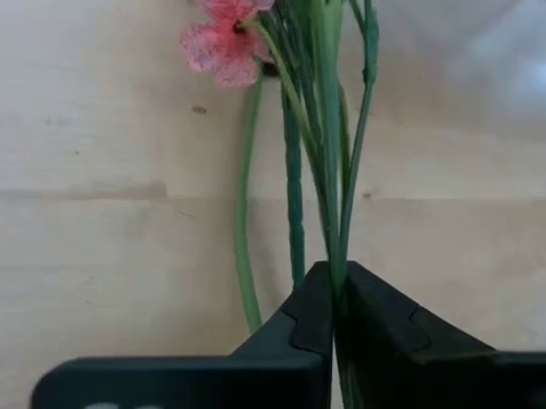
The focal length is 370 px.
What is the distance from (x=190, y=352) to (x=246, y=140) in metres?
0.09

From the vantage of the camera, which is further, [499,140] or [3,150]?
[499,140]

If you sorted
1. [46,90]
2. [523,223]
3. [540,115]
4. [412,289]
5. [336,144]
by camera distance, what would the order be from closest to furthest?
[336,144], [46,90], [412,289], [523,223], [540,115]

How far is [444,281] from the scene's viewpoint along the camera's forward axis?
0.18m

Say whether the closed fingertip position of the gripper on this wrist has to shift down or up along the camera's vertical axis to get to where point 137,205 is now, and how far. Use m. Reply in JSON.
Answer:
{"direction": "up", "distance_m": 0.020}

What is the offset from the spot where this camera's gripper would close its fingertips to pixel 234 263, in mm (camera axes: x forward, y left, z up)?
(31, 32, -2)

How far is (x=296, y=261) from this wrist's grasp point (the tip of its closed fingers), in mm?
41

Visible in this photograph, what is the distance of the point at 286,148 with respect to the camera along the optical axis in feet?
0.54

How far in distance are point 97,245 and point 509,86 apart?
12.74 inches

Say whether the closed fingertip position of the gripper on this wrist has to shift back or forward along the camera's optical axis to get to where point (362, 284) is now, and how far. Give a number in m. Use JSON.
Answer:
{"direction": "back", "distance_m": 0.022}

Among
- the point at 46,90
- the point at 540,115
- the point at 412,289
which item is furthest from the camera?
the point at 540,115

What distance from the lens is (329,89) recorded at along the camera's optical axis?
0.10 meters

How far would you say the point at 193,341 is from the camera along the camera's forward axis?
0.406ft

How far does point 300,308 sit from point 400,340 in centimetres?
2.1

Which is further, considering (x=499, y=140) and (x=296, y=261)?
(x=499, y=140)

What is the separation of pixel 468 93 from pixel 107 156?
0.796 feet

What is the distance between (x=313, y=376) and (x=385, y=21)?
0.25m

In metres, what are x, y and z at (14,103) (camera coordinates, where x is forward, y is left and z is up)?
(0.124, 0.083, 0.032)

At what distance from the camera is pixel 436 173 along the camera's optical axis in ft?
0.69

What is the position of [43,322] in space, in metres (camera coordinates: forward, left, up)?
(0.108, 0.065, -0.034)

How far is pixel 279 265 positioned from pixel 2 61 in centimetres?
11.7

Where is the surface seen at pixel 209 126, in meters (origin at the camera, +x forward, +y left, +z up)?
(0.153, 0.026, 0.032)

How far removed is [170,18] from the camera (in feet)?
0.53

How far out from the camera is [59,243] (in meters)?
0.12

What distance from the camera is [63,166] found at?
124mm

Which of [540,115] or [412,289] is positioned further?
[540,115]

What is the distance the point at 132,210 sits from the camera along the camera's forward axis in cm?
12.9
